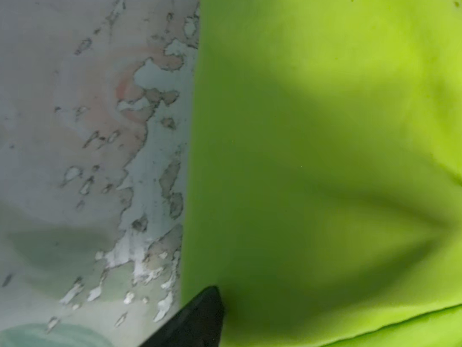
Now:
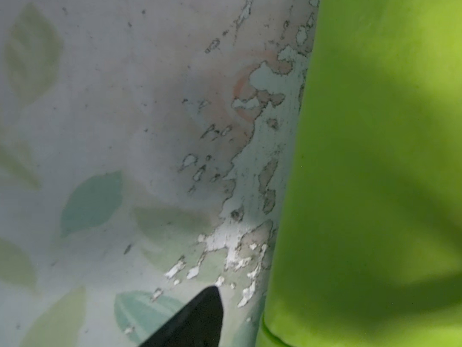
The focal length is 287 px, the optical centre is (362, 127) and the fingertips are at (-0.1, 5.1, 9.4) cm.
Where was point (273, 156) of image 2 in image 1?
[174, 157]
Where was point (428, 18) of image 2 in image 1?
out of view
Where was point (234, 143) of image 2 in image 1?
[125, 148]
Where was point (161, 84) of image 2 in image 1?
[24, 93]
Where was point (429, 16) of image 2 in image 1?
out of view
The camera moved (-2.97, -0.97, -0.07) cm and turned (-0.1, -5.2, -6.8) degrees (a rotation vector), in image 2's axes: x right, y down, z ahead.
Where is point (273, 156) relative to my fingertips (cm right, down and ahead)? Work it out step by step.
In image 1: (174, 157)
Lens distortion: small
With the camera's turn undone = (174, 157) rotated by (0.1, 5.2, 6.8) degrees = (207, 135)
Disparity in x = 207 - 273 = -66 px
Pixels from centre = 207 - 362 = -155 px
Depth = (focal length × move right - pixels from centre × move ahead) / disparity = (287 × (-2.97) - (-155) × (-0.07)) / (-66) = (-852.39 - 10.85) / (-66) = -863.24 / (-66) = 13.1 cm
Right of the camera = (x - centre x) × depth / focal length = (273 - 362) × 13.1 / 287 = -4.1 cm
Down from the camera = (y - centre y) × depth / focal length = (156 - 127) × 13.1 / 287 = 1.3 cm
From the fingertips = (right, down, depth) - fingertips = (-4.1, 1.3, 13.1) - (-0.1, 5.1, 9.4) = (-4.0, -3.8, 3.7) cm
Would the fingertips close on that exact spot? no
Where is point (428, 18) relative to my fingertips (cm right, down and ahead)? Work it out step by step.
In image 1: out of view, so can't triangulate
Estimated depth ≈ 10.1 cm
Right of the camera ≈ 2.3 cm
Down from the camera ≈ -3.6 cm
From the fingertips = (right, down, depth) - fingertips = (2.3, -3.6, 10.1) - (-0.1, 5.1, 9.4) = (2.4, -8.7, 0.7) cm
Would the fingertips close on that exact spot? no
